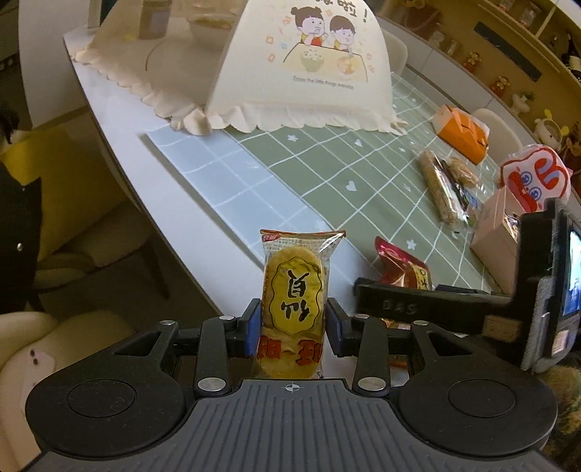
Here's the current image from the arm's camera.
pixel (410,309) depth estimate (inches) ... 6.4
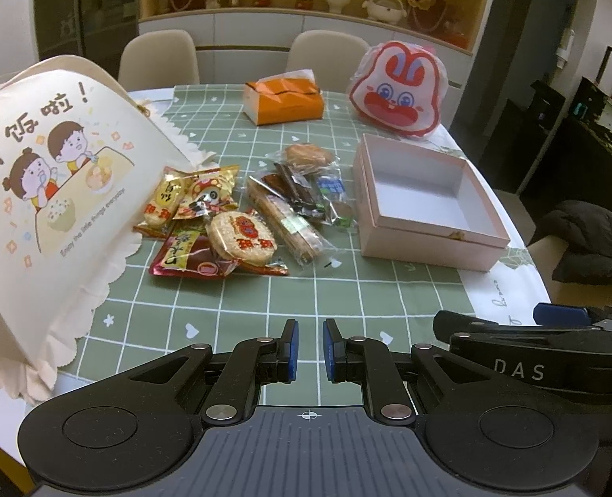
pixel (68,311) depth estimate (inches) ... 9.6
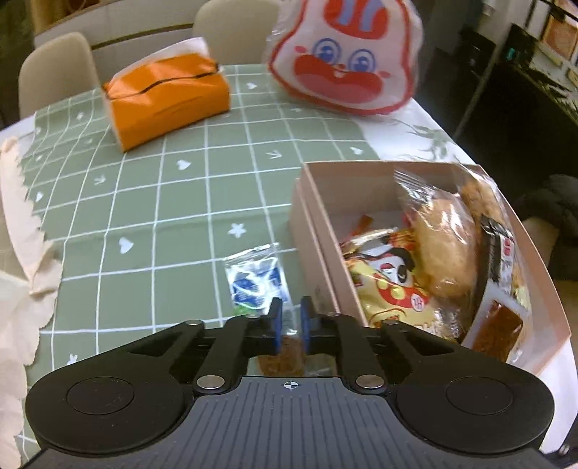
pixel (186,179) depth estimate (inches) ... 9.9
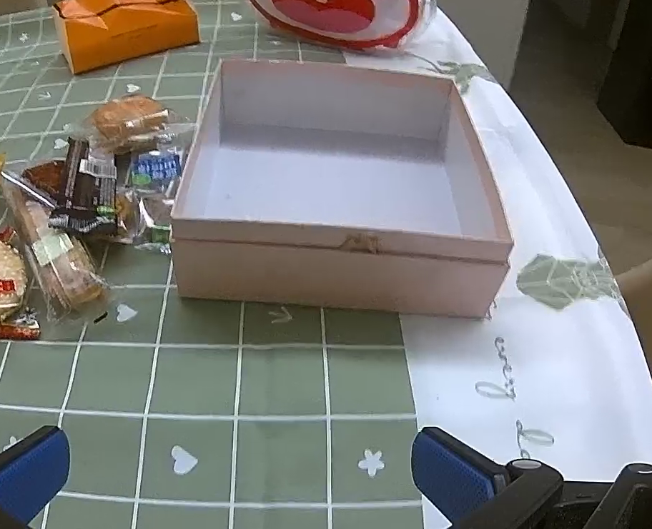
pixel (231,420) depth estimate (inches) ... 10.9
